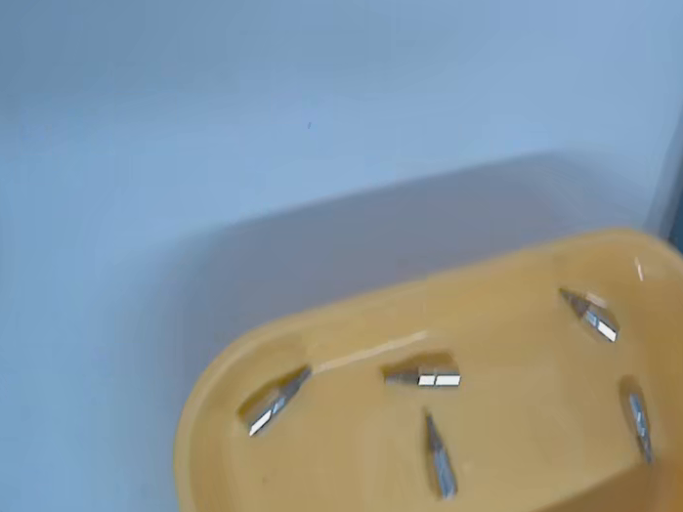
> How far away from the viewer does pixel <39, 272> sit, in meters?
around 0.32 meters
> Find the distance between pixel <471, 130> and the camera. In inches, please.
around 15 inches
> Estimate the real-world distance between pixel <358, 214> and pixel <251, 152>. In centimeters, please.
around 6 centimeters
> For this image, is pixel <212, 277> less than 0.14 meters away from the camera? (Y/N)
N
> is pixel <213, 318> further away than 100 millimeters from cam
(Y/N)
Y
